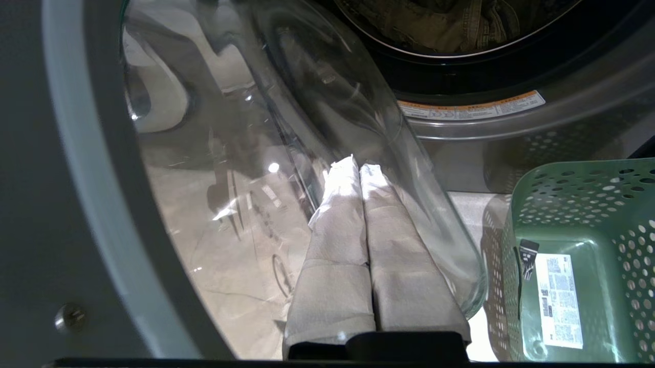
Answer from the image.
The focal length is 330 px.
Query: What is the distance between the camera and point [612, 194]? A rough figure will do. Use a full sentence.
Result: Point [612, 194] lies at roughly 0.60 metres from the camera.
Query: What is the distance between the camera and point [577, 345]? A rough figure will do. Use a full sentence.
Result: Point [577, 345] lies at roughly 0.66 metres from the camera.
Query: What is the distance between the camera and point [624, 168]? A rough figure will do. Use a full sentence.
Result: Point [624, 168] lies at roughly 0.51 metres from the camera.
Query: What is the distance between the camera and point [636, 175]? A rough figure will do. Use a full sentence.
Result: Point [636, 175] lies at roughly 0.53 metres from the camera.
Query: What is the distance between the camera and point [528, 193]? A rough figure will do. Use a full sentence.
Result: Point [528, 193] lies at roughly 0.62 metres from the camera.
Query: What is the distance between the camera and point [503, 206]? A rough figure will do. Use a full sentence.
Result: Point [503, 206] lies at roughly 0.79 metres from the camera.
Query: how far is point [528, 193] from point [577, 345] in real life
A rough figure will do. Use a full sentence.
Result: The 3D distance between point [577, 345] and point [528, 193] comes to 0.33 metres.
